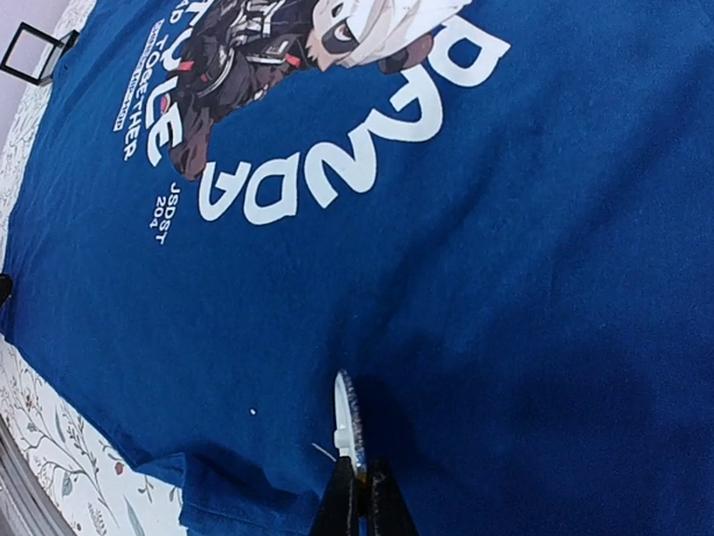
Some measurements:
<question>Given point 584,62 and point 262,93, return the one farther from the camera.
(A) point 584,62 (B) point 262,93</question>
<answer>B</answer>
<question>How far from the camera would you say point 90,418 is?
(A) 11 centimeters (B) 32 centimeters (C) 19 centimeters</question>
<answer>C</answer>
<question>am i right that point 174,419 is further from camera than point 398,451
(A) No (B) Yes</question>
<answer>B</answer>
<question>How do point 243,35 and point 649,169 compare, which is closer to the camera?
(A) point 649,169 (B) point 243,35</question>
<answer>A</answer>
